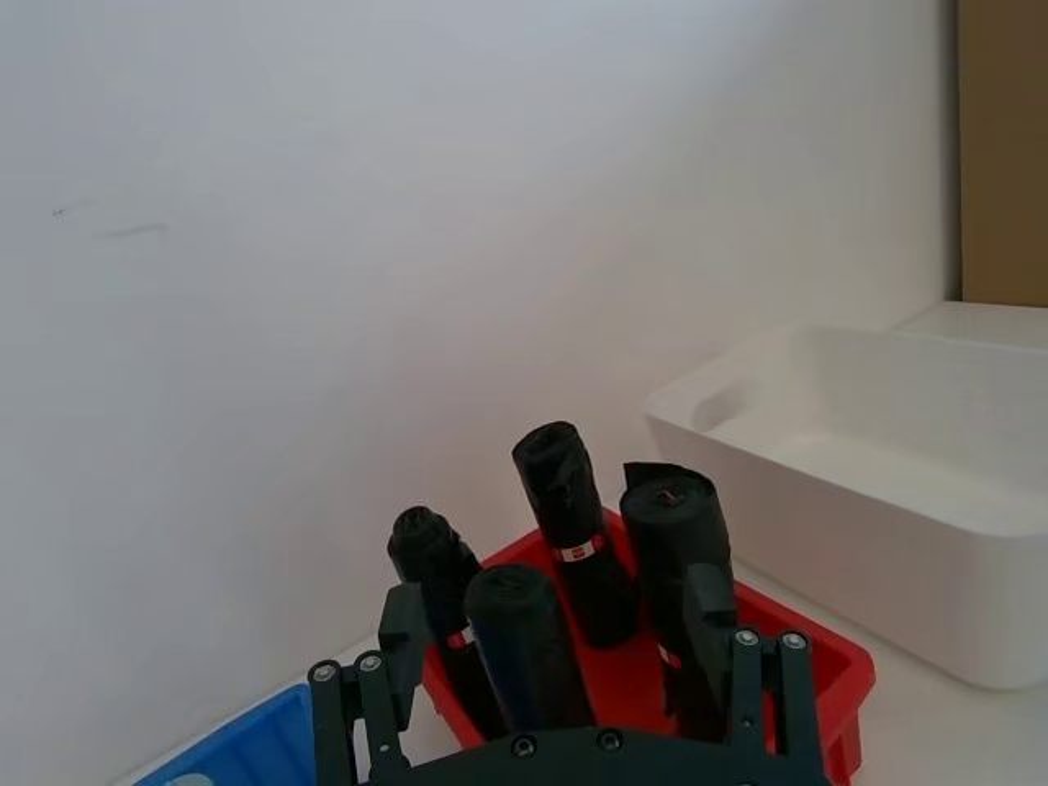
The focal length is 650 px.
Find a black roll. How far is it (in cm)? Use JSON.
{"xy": [551, 457], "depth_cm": 38.8}
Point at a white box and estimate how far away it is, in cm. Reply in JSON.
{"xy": [875, 462], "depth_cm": 54.7}
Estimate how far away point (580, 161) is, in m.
0.553
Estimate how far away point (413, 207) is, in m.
0.491
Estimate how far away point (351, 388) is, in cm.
49.3
